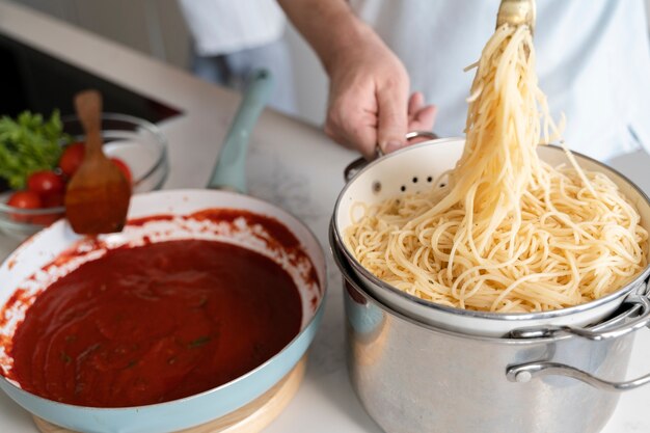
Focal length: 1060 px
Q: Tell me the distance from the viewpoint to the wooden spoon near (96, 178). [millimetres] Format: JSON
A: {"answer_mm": 1045}
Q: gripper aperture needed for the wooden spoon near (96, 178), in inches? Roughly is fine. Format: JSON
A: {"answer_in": 2}
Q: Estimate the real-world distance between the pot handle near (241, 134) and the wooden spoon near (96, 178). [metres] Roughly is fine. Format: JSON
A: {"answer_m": 0.16}
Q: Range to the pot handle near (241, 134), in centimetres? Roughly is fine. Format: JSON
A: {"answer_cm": 111}
